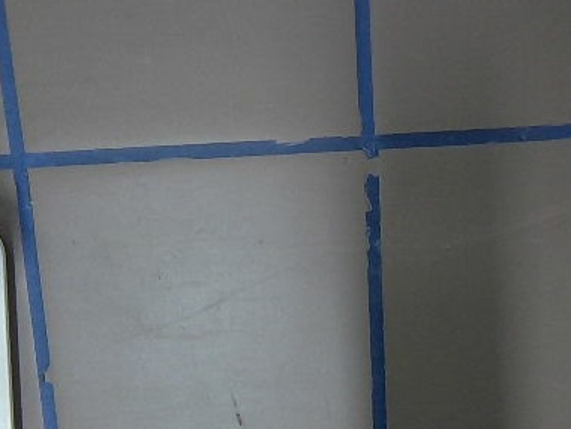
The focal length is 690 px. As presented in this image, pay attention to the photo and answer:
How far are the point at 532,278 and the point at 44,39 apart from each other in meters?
0.368

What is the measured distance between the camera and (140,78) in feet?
1.552

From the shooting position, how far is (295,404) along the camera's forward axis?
496 mm

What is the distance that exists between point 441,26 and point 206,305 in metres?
0.247

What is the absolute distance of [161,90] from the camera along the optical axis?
47.3 centimetres

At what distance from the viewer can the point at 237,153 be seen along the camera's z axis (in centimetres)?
47.6

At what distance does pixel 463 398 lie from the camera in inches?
19.32

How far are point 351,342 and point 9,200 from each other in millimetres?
257

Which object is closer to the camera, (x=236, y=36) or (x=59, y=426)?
(x=236, y=36)

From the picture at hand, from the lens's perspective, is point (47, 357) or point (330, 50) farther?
point (47, 357)

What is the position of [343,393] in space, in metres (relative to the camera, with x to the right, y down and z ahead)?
(0.042, 0.129, 0.494)

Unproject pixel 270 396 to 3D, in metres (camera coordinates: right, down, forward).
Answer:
(-0.011, 0.132, 0.496)

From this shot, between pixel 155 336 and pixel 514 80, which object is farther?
pixel 155 336

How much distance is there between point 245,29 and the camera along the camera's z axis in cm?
46.7

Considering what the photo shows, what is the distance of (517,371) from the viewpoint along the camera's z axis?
1.597 feet

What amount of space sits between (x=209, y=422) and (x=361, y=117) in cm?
24.3

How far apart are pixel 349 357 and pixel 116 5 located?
286mm

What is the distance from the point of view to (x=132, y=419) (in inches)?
19.76

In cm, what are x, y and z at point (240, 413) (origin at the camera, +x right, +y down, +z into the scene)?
(-3.3, 14.4, 49.8)

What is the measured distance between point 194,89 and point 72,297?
0.555 ft

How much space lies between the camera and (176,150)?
1.568 ft
